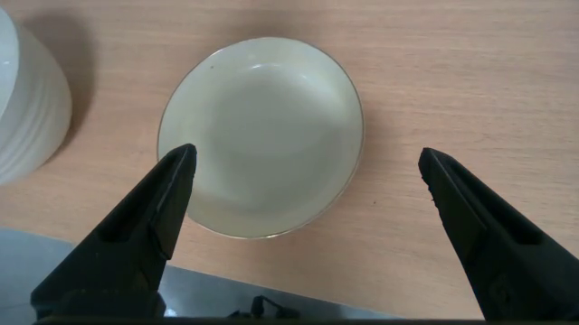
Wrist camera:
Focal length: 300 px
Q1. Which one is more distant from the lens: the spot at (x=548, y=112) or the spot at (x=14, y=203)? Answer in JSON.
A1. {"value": "spot at (x=14, y=203)"}

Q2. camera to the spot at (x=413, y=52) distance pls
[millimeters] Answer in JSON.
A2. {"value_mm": 227}

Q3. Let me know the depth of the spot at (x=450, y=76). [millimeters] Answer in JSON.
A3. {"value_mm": 216}

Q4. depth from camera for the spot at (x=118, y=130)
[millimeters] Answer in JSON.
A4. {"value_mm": 275}

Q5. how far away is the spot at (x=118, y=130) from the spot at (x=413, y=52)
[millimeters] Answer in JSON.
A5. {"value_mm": 266}

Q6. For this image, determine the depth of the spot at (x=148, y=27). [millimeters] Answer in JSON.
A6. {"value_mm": 291}

